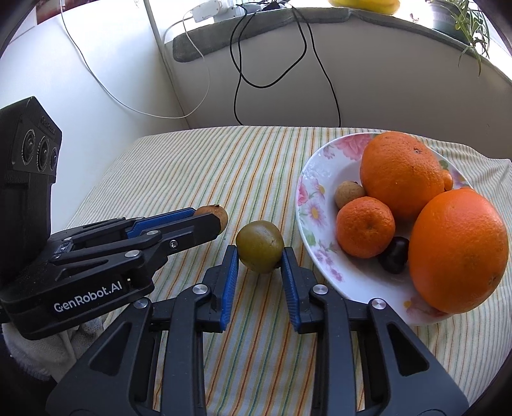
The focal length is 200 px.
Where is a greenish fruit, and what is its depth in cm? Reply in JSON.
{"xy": [260, 246], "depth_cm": 11.1}
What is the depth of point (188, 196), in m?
0.205
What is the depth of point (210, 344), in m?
0.104
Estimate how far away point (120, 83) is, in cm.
29.4
